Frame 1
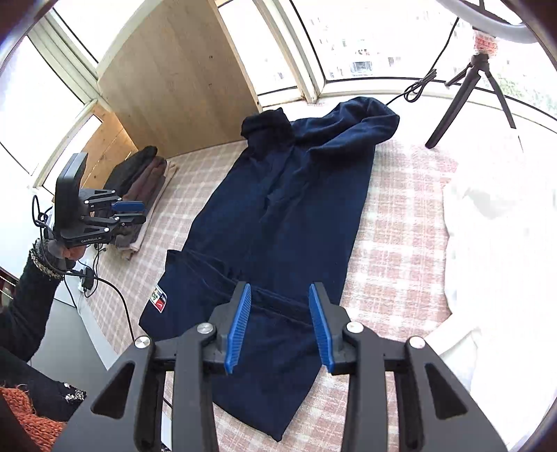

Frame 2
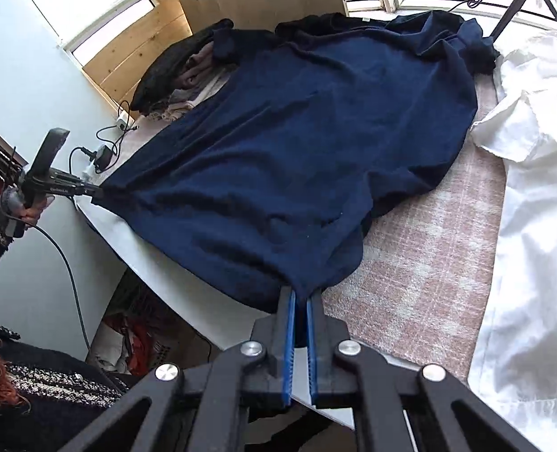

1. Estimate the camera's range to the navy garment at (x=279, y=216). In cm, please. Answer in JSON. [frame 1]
{"value_cm": 28.4}
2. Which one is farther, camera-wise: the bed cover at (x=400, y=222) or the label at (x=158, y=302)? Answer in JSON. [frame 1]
{"value": "label"}
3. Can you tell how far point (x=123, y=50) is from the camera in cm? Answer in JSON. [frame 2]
{"value_cm": 66.6}
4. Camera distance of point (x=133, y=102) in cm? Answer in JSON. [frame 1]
{"value_cm": 43.7}
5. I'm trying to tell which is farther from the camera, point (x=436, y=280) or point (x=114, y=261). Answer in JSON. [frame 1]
{"value": "point (x=114, y=261)"}
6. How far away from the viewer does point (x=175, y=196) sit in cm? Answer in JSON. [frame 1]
{"value_cm": 45.5}
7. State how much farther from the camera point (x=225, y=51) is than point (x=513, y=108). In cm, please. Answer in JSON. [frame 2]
{"value_cm": 36.9}
